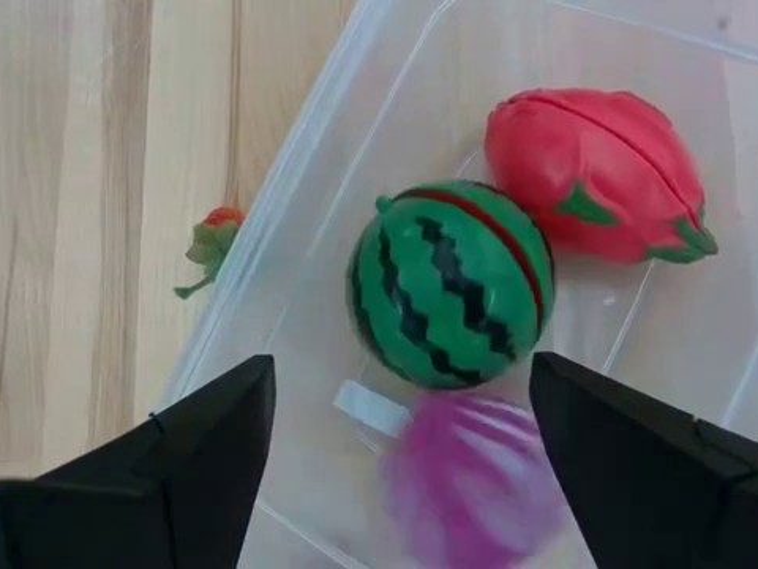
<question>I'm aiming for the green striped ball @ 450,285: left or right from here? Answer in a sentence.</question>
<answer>The side of the gripper that the green striped ball @ 450,285 is on is the right.</answer>
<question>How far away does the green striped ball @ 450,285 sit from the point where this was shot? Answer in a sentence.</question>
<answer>In camera coordinates, the green striped ball @ 450,285 has a depth of 0.132 m.</answer>
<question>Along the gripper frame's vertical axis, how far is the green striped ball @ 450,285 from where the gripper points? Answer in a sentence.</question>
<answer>In the eye-in-hand camera, the up/down gap between the gripper's aim and the green striped ball @ 450,285 is 0.010 m up.</answer>
